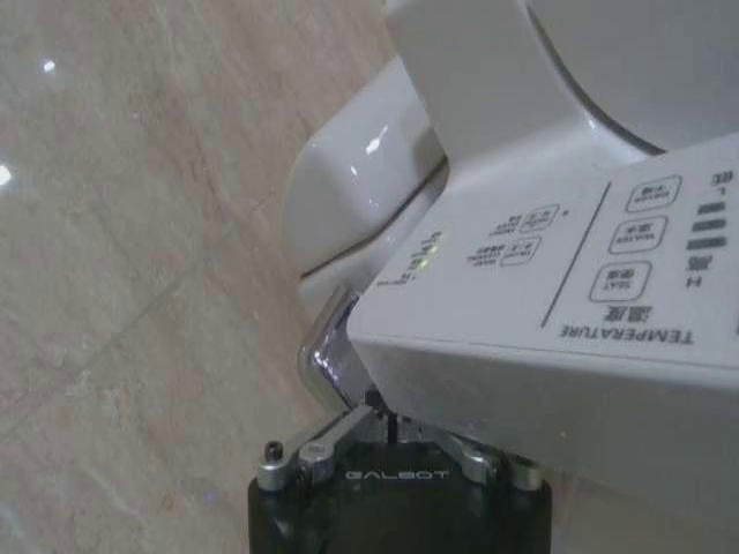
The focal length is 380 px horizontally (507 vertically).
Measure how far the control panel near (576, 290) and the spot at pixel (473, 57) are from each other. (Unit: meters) roughly 0.112 metres
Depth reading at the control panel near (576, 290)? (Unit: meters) roughly 0.105 metres
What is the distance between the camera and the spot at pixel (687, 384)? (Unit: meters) roughly 0.074 metres
